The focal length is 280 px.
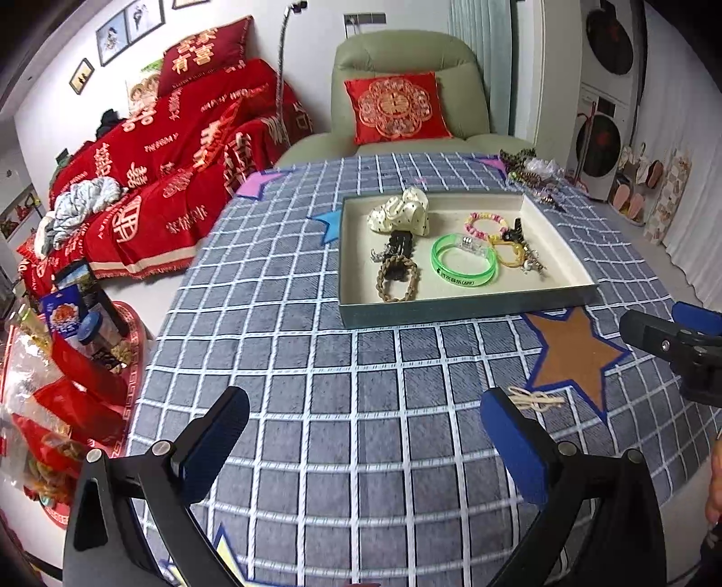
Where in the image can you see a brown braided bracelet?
(397, 280)

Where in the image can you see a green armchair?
(406, 54)

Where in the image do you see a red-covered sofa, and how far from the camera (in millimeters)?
(158, 158), 1216 millimeters

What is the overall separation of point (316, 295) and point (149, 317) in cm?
129.6

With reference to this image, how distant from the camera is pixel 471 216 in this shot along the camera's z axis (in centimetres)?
36.3

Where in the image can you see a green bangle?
[465,267]

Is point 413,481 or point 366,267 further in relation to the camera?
point 366,267

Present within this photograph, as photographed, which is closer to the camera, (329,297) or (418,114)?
(329,297)

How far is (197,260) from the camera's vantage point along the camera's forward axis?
1.210 feet

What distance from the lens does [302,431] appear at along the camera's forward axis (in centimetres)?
20.5

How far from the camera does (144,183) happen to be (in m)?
1.250

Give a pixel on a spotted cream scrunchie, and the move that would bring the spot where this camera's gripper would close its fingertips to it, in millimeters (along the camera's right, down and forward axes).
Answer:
(400, 212), offset (42, -147, 180)

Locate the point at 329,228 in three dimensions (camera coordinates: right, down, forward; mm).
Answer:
(-50, -115, 384)

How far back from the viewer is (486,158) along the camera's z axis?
555 millimetres

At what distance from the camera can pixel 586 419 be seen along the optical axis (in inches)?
6.89

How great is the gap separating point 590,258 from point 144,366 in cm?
90.8

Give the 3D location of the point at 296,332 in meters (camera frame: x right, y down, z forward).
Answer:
(-0.067, 0.023, 0.270)

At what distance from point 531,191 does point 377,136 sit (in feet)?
2.548

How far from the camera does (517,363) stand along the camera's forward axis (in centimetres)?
22.4

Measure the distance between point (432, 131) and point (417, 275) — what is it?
0.982m

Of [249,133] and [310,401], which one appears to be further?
[249,133]

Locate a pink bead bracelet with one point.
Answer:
[485, 225]

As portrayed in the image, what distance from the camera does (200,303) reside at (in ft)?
1.020
